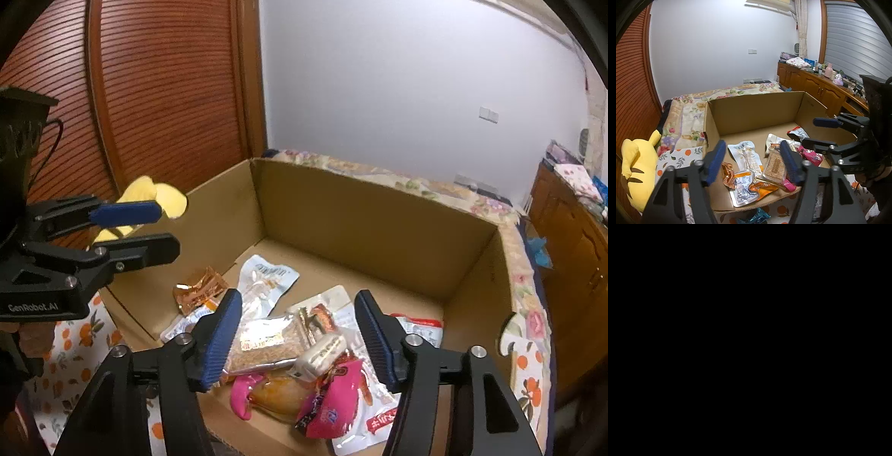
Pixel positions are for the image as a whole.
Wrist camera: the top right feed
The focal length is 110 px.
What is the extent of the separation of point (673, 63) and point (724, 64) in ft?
3.158

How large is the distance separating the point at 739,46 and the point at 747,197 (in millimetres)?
1989

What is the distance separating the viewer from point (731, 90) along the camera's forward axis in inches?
47.85

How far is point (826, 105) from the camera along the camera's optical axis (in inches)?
47.29

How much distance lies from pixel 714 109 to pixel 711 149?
0.117 m

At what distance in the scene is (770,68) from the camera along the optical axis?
206.0 centimetres

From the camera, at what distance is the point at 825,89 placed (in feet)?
3.781

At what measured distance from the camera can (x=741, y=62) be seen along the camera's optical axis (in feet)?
5.865

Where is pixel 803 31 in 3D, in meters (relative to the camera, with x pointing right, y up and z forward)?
(0.955, 1.574, 1.356)

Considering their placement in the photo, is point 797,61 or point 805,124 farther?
point 797,61

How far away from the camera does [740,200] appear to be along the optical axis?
6.20 inches

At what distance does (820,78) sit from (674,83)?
7.898 ft

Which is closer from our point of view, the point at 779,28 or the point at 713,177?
the point at 713,177

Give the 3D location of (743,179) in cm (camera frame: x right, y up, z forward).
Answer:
(-1.9, -13.6, 19.0)

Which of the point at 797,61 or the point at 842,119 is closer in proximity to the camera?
the point at 842,119

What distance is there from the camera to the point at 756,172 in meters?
0.206

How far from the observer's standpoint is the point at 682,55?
4.207ft
